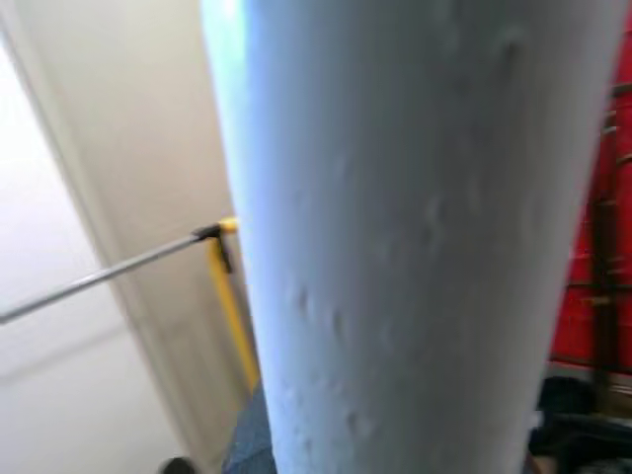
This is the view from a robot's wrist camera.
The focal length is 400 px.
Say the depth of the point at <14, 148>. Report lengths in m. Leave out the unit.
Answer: 0.809
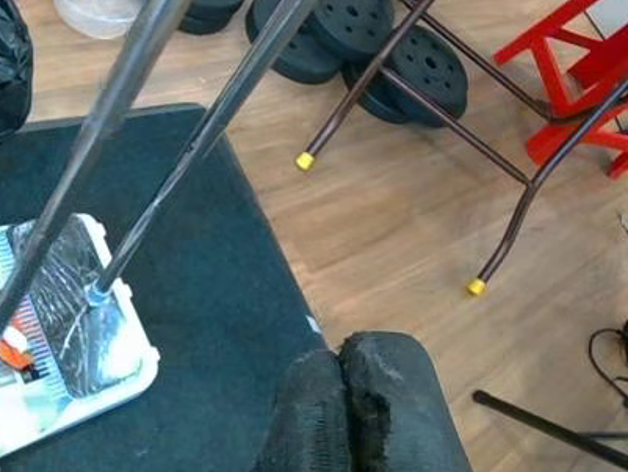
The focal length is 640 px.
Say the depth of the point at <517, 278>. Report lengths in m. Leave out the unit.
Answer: 1.236
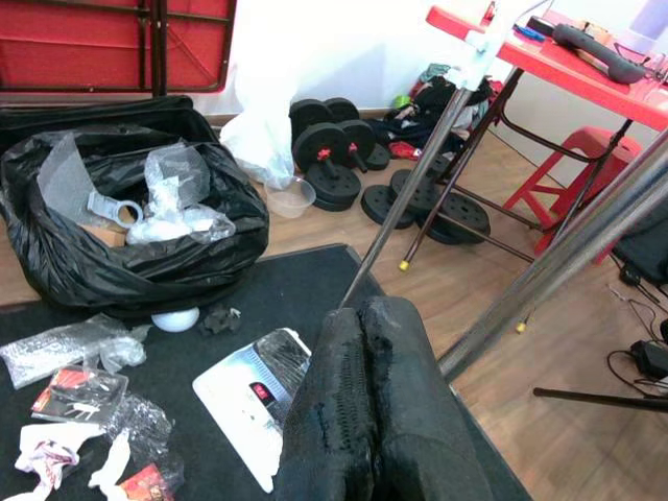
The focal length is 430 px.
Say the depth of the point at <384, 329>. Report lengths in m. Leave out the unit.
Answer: 0.080
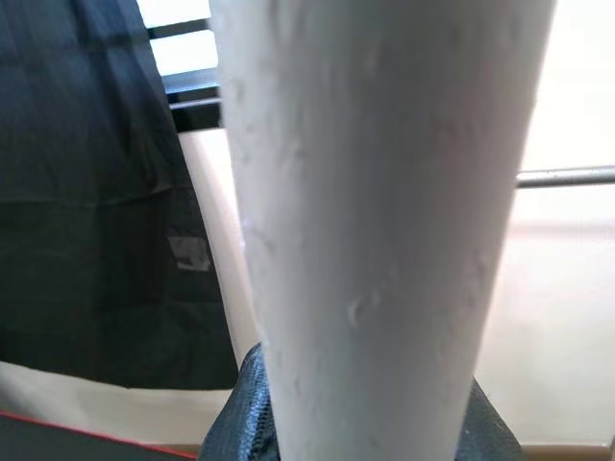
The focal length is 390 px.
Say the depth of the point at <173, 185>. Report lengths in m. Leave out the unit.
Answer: 0.573
